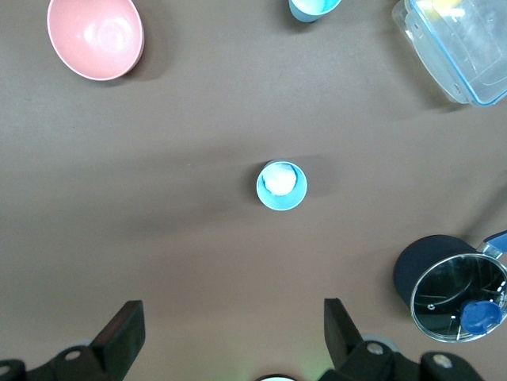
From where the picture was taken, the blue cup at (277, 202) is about 0.53 m away.
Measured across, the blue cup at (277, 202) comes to 0.09 m.
